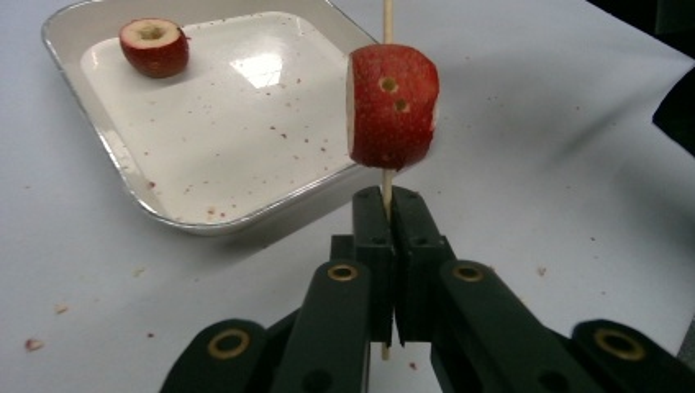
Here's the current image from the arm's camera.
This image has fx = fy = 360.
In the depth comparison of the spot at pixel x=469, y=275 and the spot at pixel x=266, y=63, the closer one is the spot at pixel x=469, y=275.
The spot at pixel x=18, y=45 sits 17.3 cm from the camera.
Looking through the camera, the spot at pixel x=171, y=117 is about 16.3 cm away.
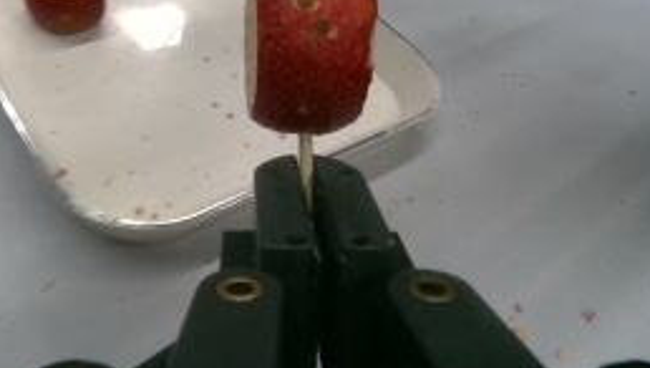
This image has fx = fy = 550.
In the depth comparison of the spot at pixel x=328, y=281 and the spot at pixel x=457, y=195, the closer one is the spot at pixel x=328, y=281.
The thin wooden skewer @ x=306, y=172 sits 9.9 cm from the camera.
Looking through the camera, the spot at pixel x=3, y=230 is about 14.0 cm away.
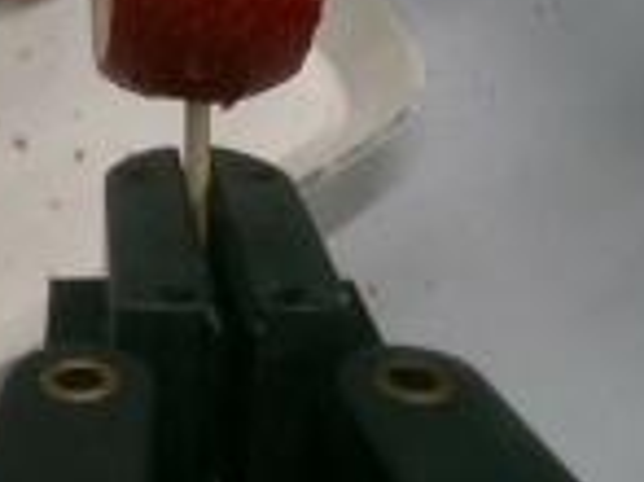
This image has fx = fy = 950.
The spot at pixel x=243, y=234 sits 7.9 cm from the camera.
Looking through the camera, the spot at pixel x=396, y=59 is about 19.6 cm away.
